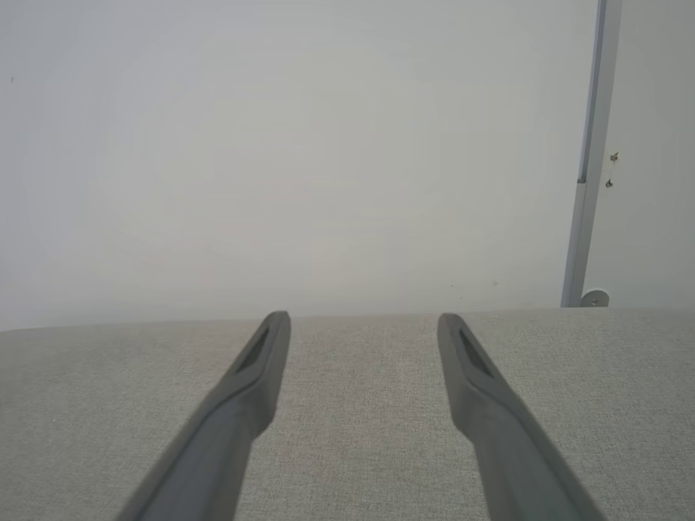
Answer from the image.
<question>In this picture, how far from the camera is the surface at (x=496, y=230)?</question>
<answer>539 mm.</answer>
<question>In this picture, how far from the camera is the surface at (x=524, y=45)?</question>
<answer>443 mm.</answer>
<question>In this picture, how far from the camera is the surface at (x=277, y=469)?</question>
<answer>271 mm.</answer>
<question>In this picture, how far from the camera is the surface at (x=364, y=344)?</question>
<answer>388 mm.</answer>
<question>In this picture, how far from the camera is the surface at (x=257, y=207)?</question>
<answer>567 mm.</answer>
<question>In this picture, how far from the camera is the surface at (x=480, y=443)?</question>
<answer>75 mm.</answer>
